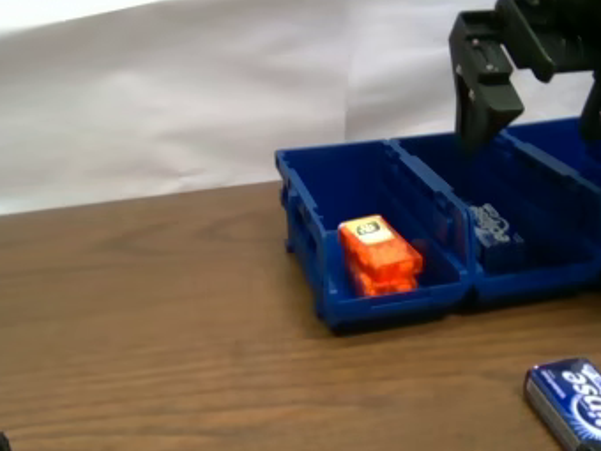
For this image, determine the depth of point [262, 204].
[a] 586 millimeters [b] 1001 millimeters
a
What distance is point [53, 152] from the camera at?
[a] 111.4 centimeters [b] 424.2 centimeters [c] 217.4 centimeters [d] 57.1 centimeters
d
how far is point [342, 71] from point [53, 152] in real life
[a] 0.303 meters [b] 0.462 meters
a
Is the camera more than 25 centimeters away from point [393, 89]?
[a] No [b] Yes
b
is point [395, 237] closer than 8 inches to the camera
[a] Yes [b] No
b
